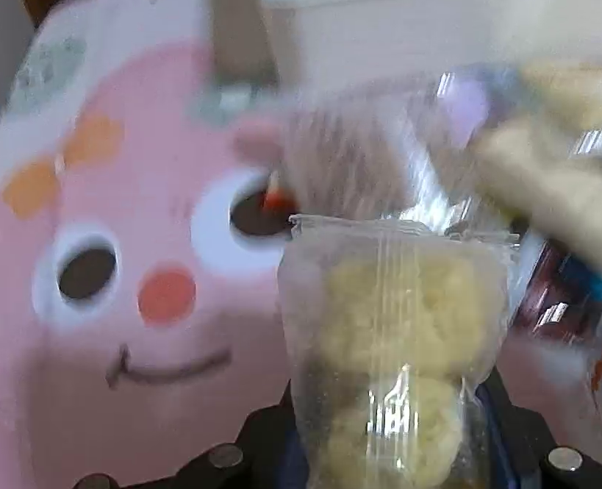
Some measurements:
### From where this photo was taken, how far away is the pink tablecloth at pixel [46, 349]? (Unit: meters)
0.223 m

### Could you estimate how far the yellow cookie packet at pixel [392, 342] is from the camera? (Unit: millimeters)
96 mm

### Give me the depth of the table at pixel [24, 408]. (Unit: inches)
8.2 in

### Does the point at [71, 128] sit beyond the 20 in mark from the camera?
Nope

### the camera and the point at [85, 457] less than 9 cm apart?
Nope

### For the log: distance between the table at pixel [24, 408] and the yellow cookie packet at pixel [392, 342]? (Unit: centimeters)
22.2 cm

